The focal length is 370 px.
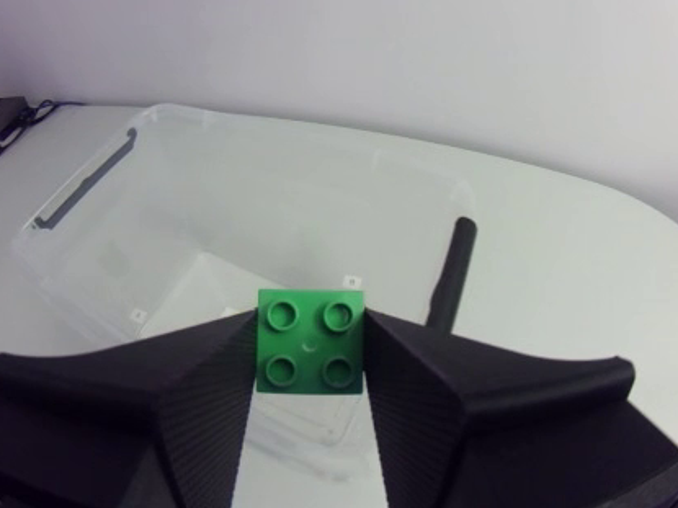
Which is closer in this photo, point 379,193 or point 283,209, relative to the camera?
point 379,193

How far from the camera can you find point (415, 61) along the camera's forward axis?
446 mm

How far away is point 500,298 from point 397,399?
344 millimetres

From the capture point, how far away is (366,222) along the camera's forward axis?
0.919 feet

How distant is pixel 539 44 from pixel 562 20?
4.9 cm

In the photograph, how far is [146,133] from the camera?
0.927ft

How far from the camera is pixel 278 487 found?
10.46 inches

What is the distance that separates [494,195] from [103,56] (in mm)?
726

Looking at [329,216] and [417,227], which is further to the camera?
[329,216]

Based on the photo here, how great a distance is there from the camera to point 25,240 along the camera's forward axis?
0.196 metres

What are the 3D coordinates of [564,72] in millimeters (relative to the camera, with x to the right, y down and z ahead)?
(310, -234, 390)

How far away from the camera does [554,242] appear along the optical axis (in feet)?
1.375

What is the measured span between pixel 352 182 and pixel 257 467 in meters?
0.247

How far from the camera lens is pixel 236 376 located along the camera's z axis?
77 millimetres

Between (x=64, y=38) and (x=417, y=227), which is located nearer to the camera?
(x=417, y=227)

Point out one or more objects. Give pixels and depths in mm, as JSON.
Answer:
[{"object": "green duplo brick", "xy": [309, 338], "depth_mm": 100}]

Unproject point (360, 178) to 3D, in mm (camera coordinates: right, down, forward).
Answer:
(15, -52, 253)

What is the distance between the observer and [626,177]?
0.477 m
